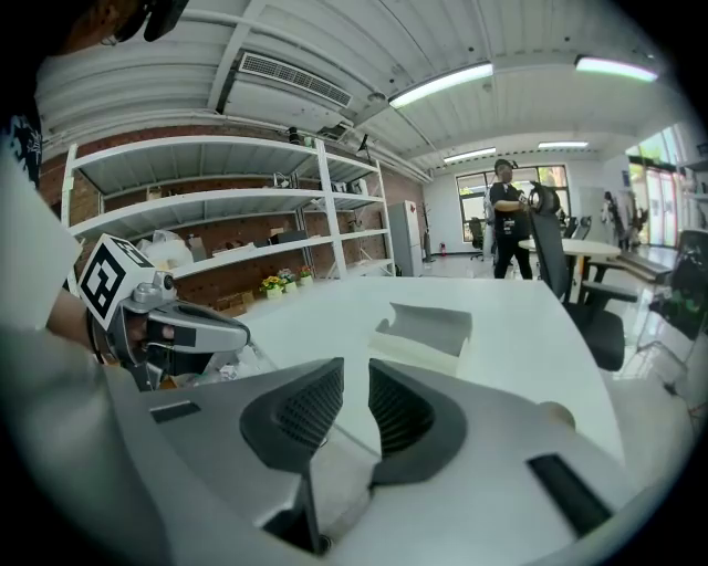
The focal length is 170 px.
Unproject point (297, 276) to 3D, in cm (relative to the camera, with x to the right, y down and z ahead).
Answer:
(-69.2, -2.3, 192.8)

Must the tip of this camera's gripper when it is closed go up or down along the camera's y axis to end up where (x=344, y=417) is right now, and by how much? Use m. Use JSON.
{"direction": "down", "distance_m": 0.113}

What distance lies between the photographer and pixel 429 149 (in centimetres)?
303.6

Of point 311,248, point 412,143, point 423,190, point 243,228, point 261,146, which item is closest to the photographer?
point 261,146

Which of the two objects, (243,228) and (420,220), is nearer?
(243,228)

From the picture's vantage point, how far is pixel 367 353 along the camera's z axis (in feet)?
0.94

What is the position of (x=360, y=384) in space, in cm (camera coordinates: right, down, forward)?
(0.7, 15.2, 21.9)

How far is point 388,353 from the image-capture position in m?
0.28

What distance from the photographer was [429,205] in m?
5.03

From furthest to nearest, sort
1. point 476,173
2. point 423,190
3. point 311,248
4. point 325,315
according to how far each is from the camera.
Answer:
point 423,190
point 476,173
point 311,248
point 325,315

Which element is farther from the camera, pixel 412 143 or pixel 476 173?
pixel 476 173

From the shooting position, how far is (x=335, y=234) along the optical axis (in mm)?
1536

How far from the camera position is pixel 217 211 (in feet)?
3.63

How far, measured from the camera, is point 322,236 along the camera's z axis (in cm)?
221.7

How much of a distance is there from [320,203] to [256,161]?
0.75 metres

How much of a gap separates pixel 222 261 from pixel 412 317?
1.12 metres

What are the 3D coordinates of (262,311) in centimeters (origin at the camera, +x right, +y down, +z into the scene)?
(-66.5, 23.3, 110.4)

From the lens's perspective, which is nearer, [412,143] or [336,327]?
[336,327]

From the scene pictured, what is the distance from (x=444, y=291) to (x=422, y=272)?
340.4cm

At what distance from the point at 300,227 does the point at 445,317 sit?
1.93 metres

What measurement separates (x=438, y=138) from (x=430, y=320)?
4.25 metres

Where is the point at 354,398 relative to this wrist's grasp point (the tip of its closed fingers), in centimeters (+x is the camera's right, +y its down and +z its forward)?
(0.6, 10.6, 8.8)

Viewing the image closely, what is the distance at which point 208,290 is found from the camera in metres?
1.28

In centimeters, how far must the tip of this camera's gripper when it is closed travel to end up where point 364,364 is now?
17.8

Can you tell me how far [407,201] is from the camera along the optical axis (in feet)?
9.21

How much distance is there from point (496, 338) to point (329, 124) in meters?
2.65

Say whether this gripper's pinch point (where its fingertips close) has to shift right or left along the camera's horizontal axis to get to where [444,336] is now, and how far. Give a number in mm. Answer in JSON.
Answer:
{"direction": "right", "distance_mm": 168}
